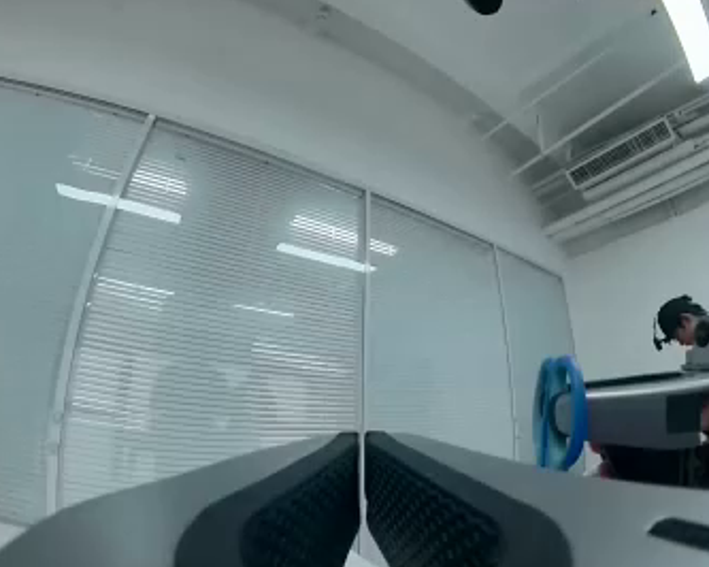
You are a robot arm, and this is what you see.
Need depth of the spot at pixel (120, 263) from the camera.
0.98 metres.
What depth would a depth sensor at the camera report for the spot at pixel (194, 337)?
1.06 metres.
Which has the larger depth value, the spot at pixel (548, 103) or the spot at pixel (260, 150)?
The spot at pixel (548, 103).
How far is the spot at pixel (548, 103) away from the spot at pixel (194, 337)?
2.97 metres.
I'd like the distance from the camera to the spot at pixel (609, 120).
2.25 metres.
How far into the scene is the spot at pixel (505, 111), counting from the camera?
2.31 metres.
Tell me the distance from the viewpoint to the spot at pixel (658, 293).
2.18 metres.
Please estimate how far the spot at pixel (658, 293) lies from the spot at pixel (260, 150).
3.28 metres.
